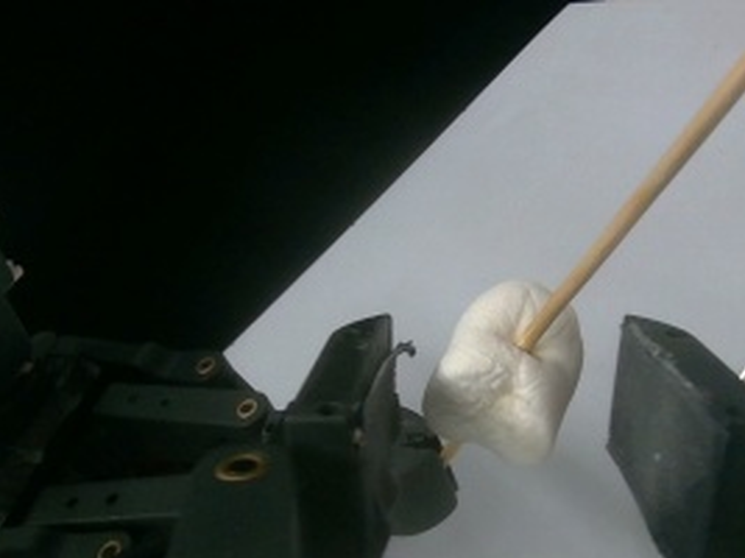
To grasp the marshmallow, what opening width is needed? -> 1.0 in.
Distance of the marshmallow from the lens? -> 4.3 in.
